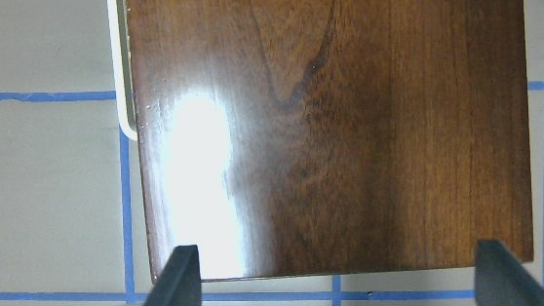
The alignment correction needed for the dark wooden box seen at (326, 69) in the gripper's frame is 4 millimeters right and 55 millimeters up.
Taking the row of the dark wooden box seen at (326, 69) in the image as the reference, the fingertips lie below it.
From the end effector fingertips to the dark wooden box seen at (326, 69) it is 155 millimeters.
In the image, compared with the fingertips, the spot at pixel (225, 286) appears lower.
